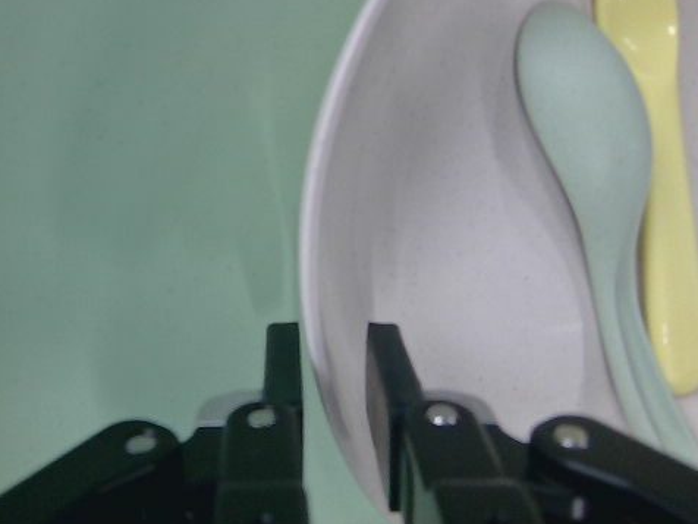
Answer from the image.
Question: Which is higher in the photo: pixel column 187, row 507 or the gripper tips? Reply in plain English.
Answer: In the photo, the gripper tips appear higher than pixel column 187, row 507.

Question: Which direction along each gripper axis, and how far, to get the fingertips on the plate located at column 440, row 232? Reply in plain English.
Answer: 3.0 centimetres to the right, 2.2 centimetres up and 3.8 centimetres forward to reach the plate located at column 440, row 232.

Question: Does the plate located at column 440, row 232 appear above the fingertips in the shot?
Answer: Yes.

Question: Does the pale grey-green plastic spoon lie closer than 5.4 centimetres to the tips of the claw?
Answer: No

